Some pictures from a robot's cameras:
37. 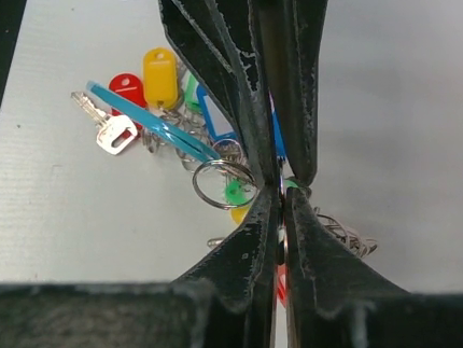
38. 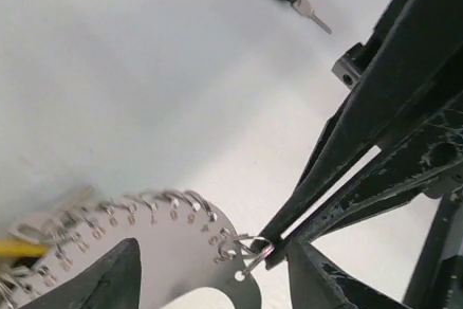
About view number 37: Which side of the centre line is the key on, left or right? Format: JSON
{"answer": "left"}

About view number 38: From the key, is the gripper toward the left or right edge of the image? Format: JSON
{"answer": "left"}

